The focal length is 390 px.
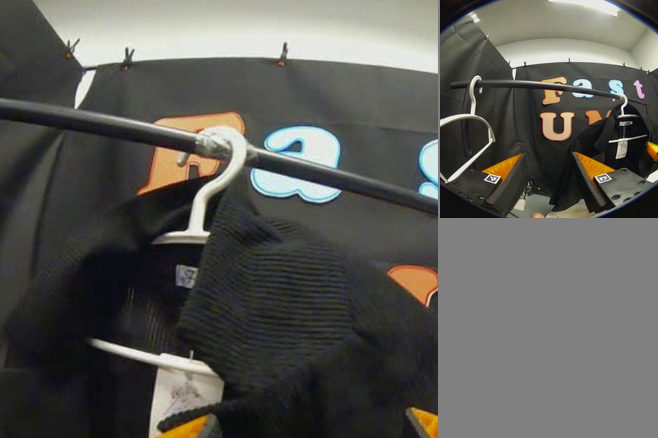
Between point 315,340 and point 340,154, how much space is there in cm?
84.6

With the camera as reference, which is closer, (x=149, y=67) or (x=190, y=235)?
(x=190, y=235)

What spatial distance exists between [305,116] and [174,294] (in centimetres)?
87.3

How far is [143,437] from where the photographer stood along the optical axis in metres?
0.242

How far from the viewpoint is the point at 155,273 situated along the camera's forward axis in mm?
273

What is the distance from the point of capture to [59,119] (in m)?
0.266

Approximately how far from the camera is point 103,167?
1.121 meters

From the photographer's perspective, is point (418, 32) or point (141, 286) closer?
point (141, 286)

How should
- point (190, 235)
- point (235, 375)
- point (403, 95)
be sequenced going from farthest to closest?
point (403, 95) → point (190, 235) → point (235, 375)

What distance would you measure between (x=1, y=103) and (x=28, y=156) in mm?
888

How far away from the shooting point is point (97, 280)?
25.4 cm

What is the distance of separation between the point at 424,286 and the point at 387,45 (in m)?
1.567

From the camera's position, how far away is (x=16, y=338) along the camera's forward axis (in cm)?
23.4

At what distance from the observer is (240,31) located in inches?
71.48

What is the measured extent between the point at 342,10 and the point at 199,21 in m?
0.803

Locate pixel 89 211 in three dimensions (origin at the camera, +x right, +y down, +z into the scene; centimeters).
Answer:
(-38.9, -2.7, 108.0)

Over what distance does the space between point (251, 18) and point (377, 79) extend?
1.189 meters

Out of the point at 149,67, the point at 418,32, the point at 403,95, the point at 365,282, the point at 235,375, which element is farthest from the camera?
the point at 418,32

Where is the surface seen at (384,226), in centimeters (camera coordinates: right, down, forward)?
(38.8, 1.7, 82.7)

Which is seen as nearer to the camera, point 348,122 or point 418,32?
point 348,122

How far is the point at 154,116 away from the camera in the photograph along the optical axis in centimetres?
113.3

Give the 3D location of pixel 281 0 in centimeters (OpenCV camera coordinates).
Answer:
(27.6, -144.1, 183.4)

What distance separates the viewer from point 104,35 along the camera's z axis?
1977mm
